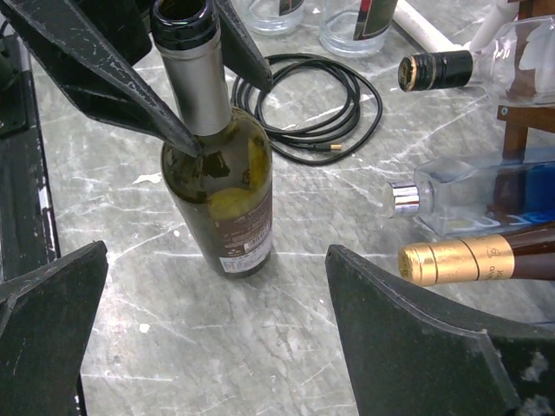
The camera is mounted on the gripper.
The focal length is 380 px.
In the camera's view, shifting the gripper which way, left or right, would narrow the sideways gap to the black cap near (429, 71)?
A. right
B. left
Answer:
A
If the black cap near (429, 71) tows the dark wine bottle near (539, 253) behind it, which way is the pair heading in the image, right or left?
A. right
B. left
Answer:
B
